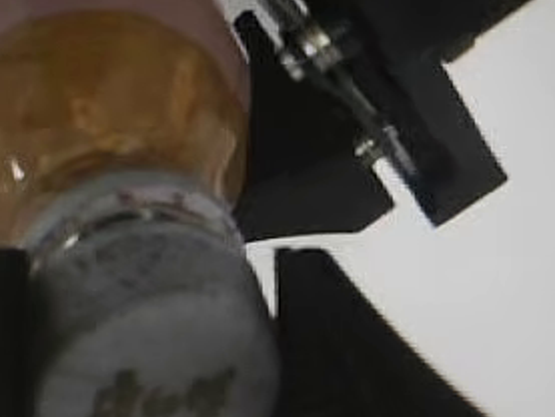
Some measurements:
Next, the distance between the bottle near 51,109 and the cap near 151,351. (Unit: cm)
4.0 cm

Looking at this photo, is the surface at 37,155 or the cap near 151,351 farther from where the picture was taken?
The surface at 37,155

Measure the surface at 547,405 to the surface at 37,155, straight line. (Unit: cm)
42.5 cm

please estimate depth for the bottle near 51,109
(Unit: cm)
12.8 cm

